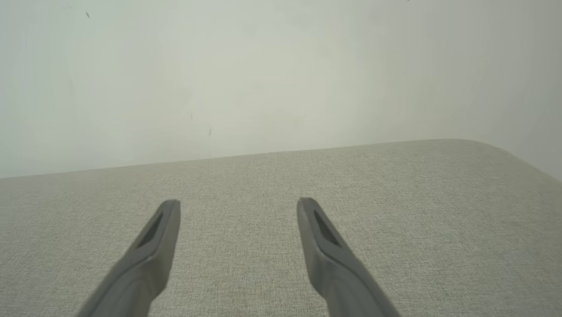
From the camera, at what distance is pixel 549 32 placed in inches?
22.85

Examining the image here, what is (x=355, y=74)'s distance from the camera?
0.602 m

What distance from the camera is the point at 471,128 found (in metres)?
0.641

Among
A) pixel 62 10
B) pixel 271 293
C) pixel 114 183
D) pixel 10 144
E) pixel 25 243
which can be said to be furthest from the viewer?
pixel 10 144

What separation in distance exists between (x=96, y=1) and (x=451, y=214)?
25.71 inches

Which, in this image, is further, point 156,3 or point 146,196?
point 156,3

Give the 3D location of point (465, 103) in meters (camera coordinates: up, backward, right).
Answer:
(0.104, -0.624, 0.359)

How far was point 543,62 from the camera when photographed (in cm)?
59.9

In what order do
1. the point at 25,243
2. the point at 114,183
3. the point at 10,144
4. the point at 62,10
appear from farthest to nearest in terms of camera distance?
1. the point at 10,144
2. the point at 62,10
3. the point at 114,183
4. the point at 25,243

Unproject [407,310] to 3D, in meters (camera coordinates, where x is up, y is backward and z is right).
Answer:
(-0.104, -0.198, 0.088)

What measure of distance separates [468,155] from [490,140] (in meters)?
0.282

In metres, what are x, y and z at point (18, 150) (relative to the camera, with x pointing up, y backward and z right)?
(0.023, -0.627, -0.609)

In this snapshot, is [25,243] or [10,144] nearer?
[25,243]

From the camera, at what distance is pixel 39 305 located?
20.3 centimetres

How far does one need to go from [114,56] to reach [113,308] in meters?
0.631

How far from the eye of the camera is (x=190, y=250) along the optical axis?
255 mm

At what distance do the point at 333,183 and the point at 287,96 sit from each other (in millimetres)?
302

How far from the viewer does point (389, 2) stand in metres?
0.561

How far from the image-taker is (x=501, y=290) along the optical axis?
0.691 ft

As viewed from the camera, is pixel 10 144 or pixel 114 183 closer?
pixel 114 183

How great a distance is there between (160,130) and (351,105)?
40.1 centimetres

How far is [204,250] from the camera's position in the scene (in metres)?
0.253
